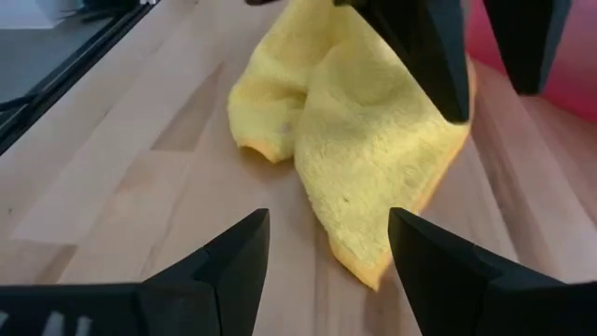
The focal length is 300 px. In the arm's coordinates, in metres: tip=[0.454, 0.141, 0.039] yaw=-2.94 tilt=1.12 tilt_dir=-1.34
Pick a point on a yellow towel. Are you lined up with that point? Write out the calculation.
Yellow towel: at (374, 140)
Where the gripper would land if it went straight down: (328, 273)
Offset right in the picture ≈ 0.029 m
Offset up in the picture ≈ 0.070 m
Picture right, in the arm's axes = (cos(yaw), sin(yaw)) = (cos(-2.94), sin(-2.94)) = (-0.980, -0.200)
Picture up, in the arm's axes = (-sin(yaw), cos(yaw)) = (0.200, -0.980)
Move = offset right × picture right + offset up × picture up = 0.029 × (-0.980, -0.200) + 0.070 × (0.200, -0.980) = (-0.014, -0.074) m
Goal = tip + move = (0.454, 0.141) + (-0.014, -0.074) = (0.440, 0.067) m
Length of the move = √((-0.014)² + (-0.074)²) = 0.075 m
Lined up (within 0.02 m)? 0.075 ≥ 0.02, so no
